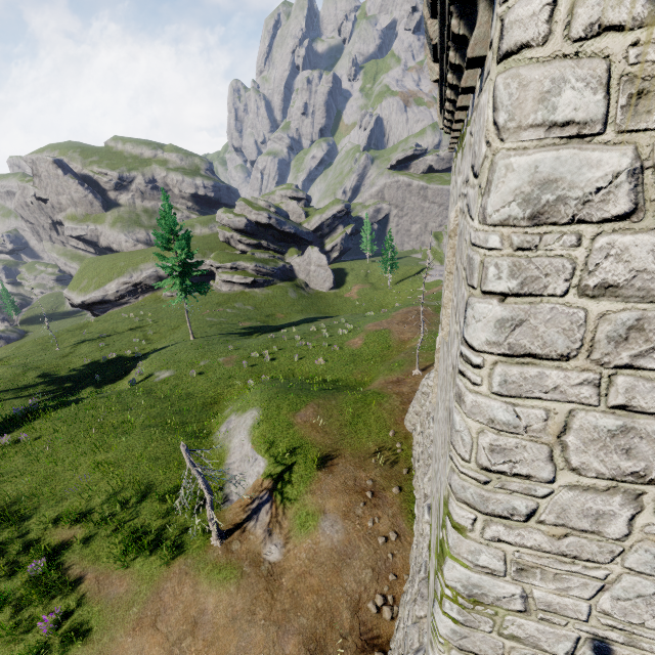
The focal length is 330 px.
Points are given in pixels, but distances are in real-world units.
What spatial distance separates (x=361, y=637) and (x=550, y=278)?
11729 millimetres

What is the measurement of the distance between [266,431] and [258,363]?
12.1m

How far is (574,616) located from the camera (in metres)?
4.08

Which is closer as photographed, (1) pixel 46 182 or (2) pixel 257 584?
(2) pixel 257 584

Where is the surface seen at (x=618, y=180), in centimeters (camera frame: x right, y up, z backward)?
(219, 110, -246)

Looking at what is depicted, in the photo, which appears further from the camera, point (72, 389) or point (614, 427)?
point (72, 389)

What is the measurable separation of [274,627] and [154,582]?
16.0 ft

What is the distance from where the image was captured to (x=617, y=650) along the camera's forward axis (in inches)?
160

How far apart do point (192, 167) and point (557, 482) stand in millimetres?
92947

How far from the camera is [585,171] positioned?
98.5 inches

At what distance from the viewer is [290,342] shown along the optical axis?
32.2m

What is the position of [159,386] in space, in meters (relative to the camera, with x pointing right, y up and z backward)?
(-13.12, -4.59, -25.53)

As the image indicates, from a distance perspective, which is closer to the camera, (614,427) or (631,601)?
(614,427)

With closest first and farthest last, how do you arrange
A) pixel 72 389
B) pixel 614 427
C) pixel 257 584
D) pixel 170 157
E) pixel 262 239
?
pixel 614 427 → pixel 257 584 → pixel 72 389 → pixel 262 239 → pixel 170 157

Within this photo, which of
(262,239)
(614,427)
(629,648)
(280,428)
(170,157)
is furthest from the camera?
(170,157)

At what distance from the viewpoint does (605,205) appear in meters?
2.54

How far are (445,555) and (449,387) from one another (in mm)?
2354

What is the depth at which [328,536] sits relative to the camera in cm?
1145

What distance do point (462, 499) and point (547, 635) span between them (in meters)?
2.30

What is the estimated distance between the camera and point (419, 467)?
1266cm

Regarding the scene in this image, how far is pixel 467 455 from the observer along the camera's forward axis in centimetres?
383

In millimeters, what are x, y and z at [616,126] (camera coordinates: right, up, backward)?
(2083, 1449, -2359)

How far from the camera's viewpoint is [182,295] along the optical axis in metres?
35.2
